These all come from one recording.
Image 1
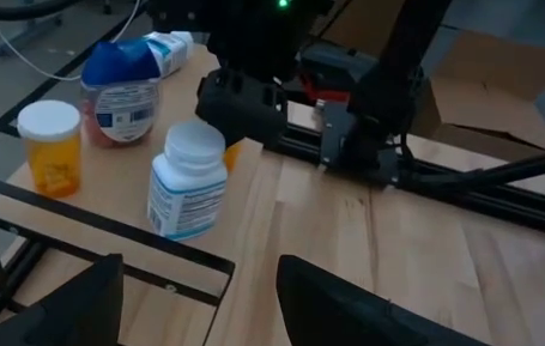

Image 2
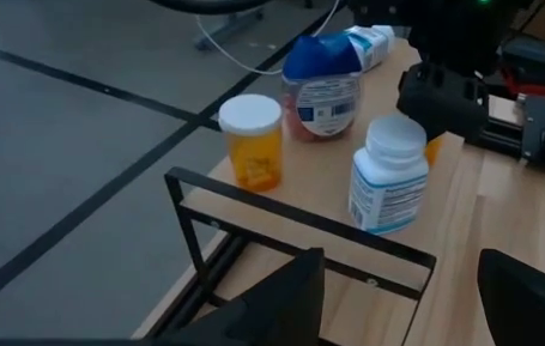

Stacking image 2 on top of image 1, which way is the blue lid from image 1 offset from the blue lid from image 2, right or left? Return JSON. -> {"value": "left"}
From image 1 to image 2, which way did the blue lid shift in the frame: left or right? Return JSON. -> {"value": "right"}
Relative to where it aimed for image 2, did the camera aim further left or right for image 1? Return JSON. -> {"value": "right"}
